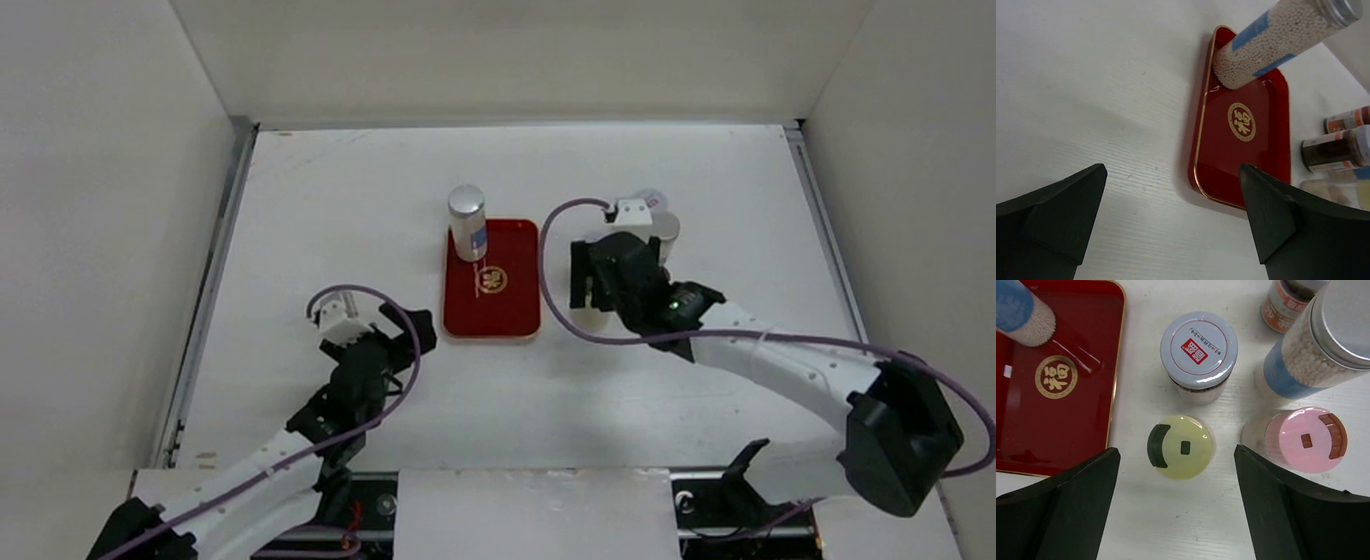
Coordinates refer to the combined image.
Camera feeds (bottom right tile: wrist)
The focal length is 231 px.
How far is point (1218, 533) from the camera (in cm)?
26.0
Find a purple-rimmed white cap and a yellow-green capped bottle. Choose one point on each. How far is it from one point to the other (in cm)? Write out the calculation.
Purple-rimmed white cap: pixel (1199, 347), depth ≈ 18.0 cm
Yellow-green capped bottle: pixel (1192, 454), depth ≈ 16.3 cm
Difference across the image ≈ 8.2 cm
Depth difference = 18.0 - 16.3 = 1.7 cm
Distance = sqrt(difference across the image^2 + depth difference^2) = sqrt(8.2^2 + 1.7^2) = 8.4 cm
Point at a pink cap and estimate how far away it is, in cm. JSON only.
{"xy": [1305, 439], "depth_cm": 15.8}
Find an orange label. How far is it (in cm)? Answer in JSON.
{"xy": [1285, 300], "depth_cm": 21.6}
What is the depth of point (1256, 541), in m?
0.105
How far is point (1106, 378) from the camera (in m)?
0.280
